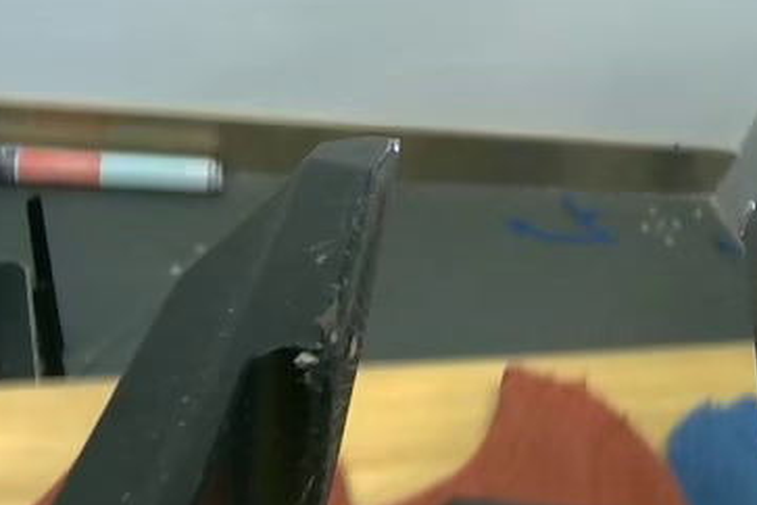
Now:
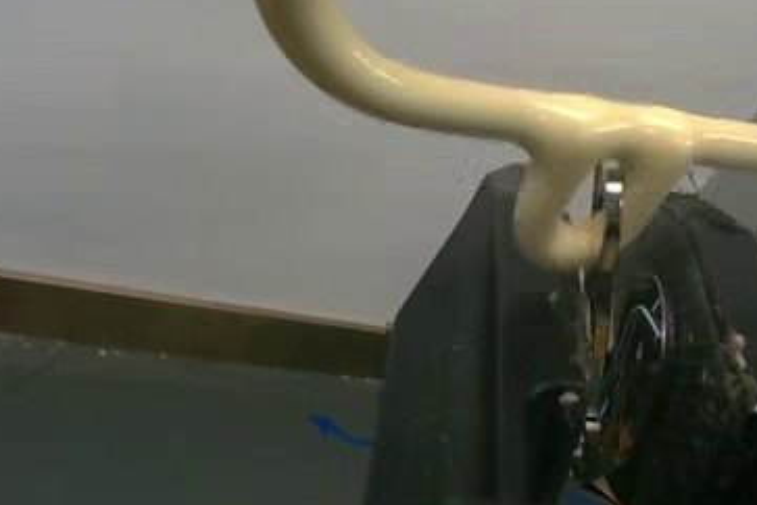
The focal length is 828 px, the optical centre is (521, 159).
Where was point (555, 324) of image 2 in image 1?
on the gripper
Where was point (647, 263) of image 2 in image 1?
on the gripper
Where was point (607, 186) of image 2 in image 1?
moved
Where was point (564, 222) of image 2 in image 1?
moved
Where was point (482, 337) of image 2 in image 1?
on the gripper
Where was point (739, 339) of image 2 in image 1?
on the gripper
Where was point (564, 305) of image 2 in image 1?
on the gripper
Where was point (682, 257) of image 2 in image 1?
on the gripper
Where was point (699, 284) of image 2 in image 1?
on the gripper
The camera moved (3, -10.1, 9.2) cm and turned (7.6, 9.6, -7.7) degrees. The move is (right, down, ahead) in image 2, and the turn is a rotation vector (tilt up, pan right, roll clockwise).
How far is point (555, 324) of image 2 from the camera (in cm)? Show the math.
In image 1: it moves with the camera, so can't triangulate
Estimated depth ~ 6.9 cm
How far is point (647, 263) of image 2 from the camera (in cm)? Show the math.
In image 1: it moves with the camera, so can't triangulate
Estimated depth ~ 7.8 cm
